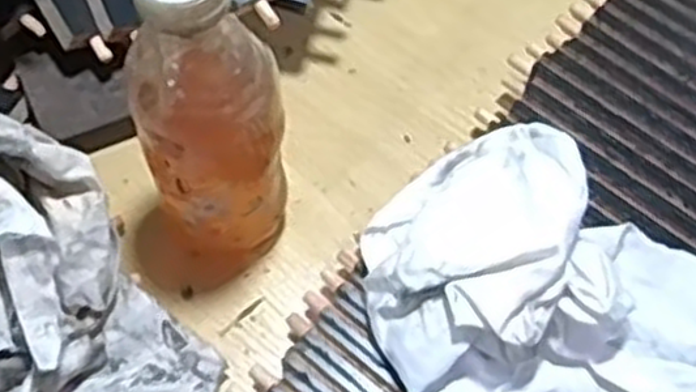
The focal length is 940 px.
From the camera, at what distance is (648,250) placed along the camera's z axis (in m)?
0.495

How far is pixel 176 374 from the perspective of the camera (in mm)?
496

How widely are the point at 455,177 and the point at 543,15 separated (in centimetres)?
19.6

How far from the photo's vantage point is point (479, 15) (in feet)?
2.107

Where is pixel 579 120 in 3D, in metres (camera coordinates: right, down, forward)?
(0.135, -0.044, 0.540)

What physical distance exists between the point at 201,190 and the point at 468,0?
268 mm

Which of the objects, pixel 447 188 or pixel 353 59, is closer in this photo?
pixel 447 188

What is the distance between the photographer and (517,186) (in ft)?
1.533

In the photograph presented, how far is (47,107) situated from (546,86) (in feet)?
0.981

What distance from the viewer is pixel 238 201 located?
493 mm

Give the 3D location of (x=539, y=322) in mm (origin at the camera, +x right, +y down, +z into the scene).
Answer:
(88, 57, 428)

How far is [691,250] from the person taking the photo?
0.503 metres

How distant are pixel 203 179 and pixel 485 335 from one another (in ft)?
0.521

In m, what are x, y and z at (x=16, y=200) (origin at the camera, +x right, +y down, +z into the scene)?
(-0.153, 0.002, 0.444)

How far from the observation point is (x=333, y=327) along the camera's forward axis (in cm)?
47.5

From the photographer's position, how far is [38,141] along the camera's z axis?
45.7 cm

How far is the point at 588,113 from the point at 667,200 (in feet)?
0.225

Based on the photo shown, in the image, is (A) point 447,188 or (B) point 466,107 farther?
(B) point 466,107

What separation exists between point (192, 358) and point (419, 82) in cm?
23.3

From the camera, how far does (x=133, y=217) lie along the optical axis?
0.561 meters
